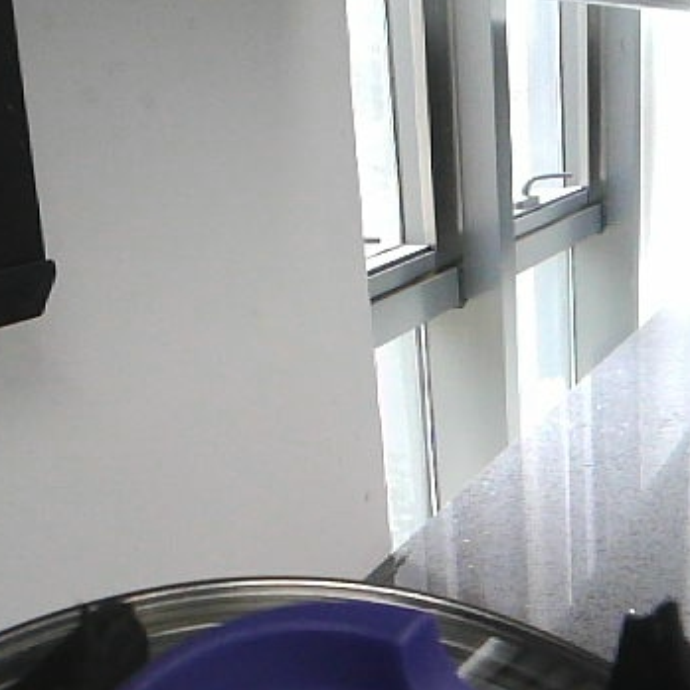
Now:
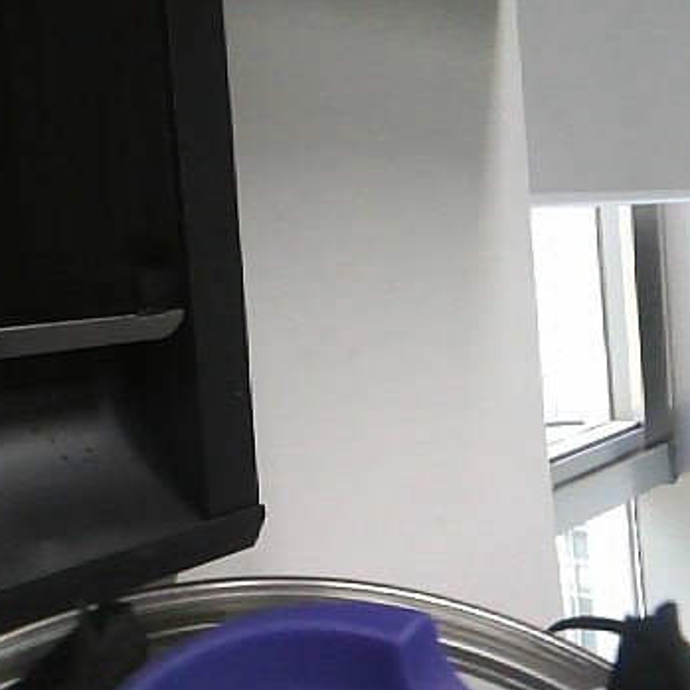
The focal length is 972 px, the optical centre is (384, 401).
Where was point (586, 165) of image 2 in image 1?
out of view
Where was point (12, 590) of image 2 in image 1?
out of view
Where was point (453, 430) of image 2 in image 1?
[266, 207]
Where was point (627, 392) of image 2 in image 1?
[418, 213]
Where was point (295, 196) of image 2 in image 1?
out of view
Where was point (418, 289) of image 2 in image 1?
[221, 30]
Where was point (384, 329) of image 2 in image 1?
[184, 74]
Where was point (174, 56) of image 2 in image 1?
out of view
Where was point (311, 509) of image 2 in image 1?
[106, 288]
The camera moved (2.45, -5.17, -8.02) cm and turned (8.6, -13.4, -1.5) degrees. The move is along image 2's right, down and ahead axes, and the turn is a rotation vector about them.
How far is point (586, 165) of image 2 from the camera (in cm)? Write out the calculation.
Same point in image 1: out of view, so can't triangulate
Depth by eye ≈ 110.7 cm
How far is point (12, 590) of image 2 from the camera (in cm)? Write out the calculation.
Same point in image 1: out of view, so can't triangulate
Depth by eye ≈ 40.7 cm
